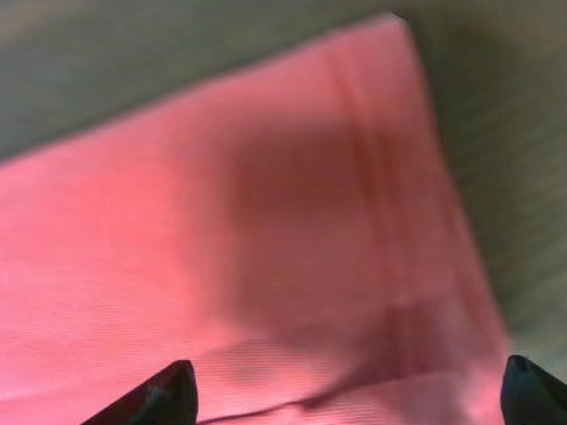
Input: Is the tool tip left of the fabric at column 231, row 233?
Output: No.
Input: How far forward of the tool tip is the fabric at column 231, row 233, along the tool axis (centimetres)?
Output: 4.6
